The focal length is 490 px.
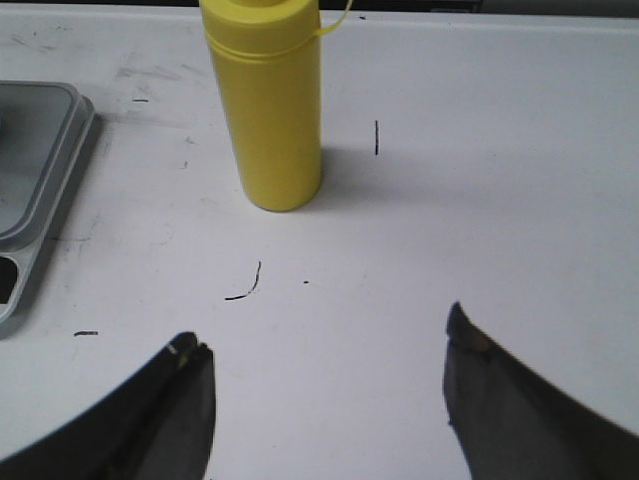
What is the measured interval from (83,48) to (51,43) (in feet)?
0.11

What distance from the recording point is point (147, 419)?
8.0cm

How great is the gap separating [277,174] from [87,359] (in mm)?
171

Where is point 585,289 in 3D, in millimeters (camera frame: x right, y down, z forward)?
(181, 33, 342)

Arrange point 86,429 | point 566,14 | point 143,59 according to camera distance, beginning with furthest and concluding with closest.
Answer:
point 566,14
point 143,59
point 86,429

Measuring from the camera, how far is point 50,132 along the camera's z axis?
369 mm

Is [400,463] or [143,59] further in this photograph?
[143,59]

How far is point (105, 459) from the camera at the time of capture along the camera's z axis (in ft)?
0.22

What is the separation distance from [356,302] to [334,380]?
55 millimetres

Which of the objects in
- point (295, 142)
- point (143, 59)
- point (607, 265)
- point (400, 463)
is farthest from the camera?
point (143, 59)

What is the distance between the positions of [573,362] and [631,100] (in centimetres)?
25.6

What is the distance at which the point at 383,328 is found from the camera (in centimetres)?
33.0

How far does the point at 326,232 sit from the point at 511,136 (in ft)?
0.59

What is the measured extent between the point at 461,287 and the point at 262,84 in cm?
19.1

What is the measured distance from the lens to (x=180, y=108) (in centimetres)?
43.2

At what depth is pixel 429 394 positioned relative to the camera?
0.31m

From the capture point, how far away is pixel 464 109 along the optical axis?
43.0 cm

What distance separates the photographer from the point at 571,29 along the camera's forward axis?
48.1 cm

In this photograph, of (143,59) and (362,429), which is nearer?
(362,429)

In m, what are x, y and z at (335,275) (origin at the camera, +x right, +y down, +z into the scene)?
(0.011, 0.025, 0.350)

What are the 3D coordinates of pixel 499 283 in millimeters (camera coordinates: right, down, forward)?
(125, 30, 345)

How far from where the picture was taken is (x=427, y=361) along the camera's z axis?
31.8 centimetres

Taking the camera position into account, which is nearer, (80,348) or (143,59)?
(80,348)
